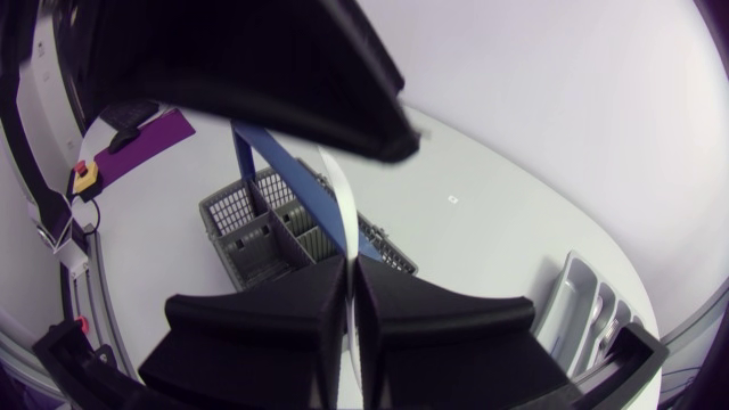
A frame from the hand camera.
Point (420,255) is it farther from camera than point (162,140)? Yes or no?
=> no
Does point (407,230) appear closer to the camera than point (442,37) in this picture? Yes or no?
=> yes
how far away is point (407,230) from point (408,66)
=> ~20.6 inches
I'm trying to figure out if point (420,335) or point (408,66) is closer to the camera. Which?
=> point (420,335)
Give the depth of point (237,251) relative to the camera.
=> ~10.9 inches
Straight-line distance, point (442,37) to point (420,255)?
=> ~22.1 inches
